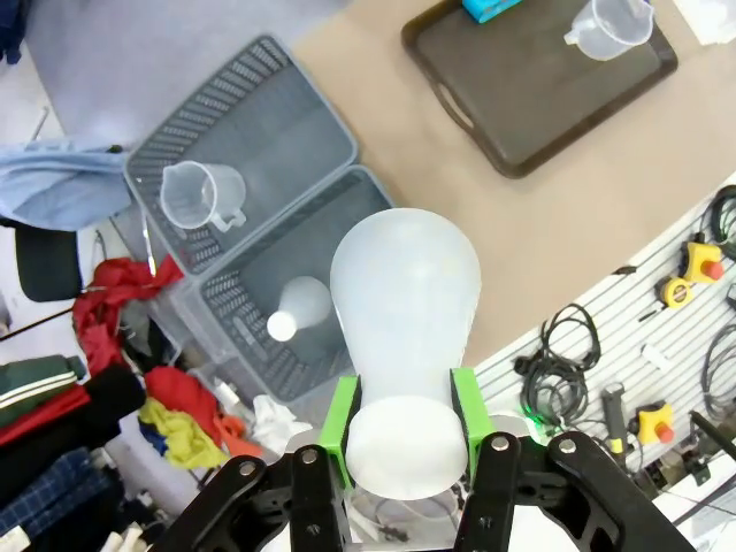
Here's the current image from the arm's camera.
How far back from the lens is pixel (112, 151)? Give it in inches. 56.6 inches
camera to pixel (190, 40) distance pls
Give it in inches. 58.2 inches
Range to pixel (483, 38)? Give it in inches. 21.5 inches
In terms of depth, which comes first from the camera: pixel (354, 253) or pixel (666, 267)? Pixel (354, 253)
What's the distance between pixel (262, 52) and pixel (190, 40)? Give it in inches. 53.6 inches
